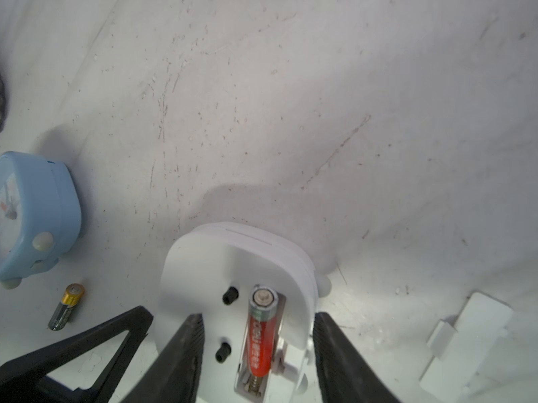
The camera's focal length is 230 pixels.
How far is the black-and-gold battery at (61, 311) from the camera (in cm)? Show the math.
Physical span ≈ 5.1 cm
Edge pixels: (51, 329), (79, 284)
Span in pixels = √((79 - 51)² + (329 - 284)²) = 53 px
Depth = focal length × physical span / span in pixels = 230 × 5.1 / 53 = 22.1 cm
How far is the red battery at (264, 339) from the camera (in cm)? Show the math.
Physical span ≈ 1.3 cm
Edge pixels: (247, 338), (274, 340)
Span in pixels = √((274 - 247)² + (340 - 338)²) = 27 px
Depth = focal length × physical span / span in pixels = 230 × 1.3 / 27 = 11.1 cm
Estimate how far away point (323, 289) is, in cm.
14.1
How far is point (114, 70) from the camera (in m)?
0.193
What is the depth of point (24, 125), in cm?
24.3
